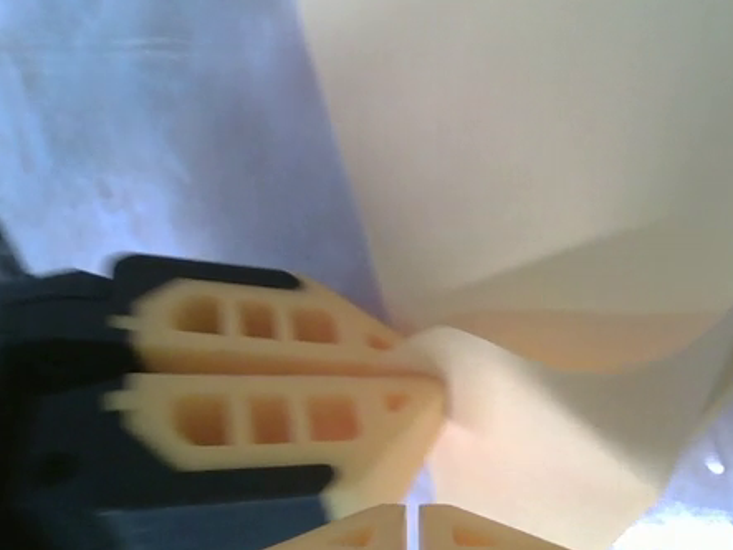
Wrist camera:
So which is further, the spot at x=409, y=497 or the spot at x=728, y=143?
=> the spot at x=409, y=497
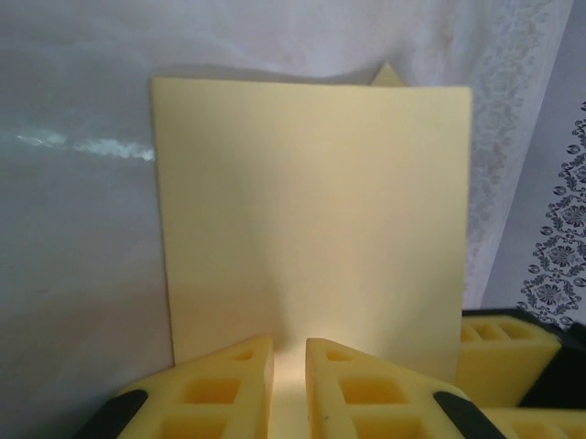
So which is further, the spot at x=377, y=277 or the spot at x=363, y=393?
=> the spot at x=377, y=277
